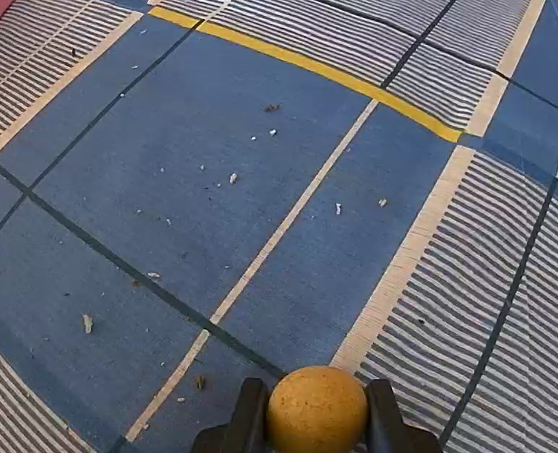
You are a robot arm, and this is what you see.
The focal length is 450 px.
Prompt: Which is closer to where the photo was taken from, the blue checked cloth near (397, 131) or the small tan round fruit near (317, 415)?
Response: the small tan round fruit

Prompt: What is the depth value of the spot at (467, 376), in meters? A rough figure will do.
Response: 0.12 meters

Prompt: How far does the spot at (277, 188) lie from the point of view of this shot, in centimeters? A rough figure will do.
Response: 15 centimeters

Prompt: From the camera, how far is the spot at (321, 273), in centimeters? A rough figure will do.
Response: 14 centimeters

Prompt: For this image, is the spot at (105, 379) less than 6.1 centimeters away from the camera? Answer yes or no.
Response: no

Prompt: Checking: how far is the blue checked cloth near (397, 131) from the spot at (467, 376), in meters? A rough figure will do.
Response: 0.09 meters

